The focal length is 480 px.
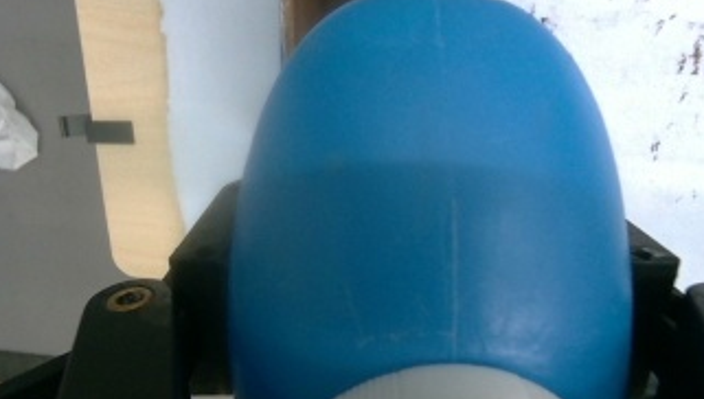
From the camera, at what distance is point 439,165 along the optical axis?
0.064 m

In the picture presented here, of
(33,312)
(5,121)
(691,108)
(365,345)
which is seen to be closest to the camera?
(365,345)

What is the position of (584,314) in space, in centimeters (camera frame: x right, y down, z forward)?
(3.1, 1.5, 6.3)

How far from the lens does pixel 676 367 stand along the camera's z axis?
69mm

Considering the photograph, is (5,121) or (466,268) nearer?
(466,268)

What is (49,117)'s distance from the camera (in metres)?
1.013

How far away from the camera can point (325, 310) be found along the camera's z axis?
6.1cm

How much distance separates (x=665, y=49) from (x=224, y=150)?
1.208 feet

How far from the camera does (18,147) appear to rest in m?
1.002

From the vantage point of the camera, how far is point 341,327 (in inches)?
2.37

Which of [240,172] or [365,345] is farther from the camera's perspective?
[240,172]

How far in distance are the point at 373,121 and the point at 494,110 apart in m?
0.017

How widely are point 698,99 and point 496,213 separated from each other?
16.72 inches

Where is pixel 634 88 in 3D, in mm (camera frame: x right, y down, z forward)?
(230, -90, 383)

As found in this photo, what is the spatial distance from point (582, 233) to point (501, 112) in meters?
0.020

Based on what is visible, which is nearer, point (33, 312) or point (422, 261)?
point (422, 261)

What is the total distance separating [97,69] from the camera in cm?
39.7

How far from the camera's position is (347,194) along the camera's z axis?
65 mm

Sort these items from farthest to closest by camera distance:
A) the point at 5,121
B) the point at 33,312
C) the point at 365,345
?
the point at 33,312, the point at 5,121, the point at 365,345

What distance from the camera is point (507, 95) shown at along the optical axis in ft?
0.225

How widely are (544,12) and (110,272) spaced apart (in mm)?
1123

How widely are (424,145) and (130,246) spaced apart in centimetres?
45.5

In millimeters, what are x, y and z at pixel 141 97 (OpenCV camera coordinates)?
(-180, -87, 404)
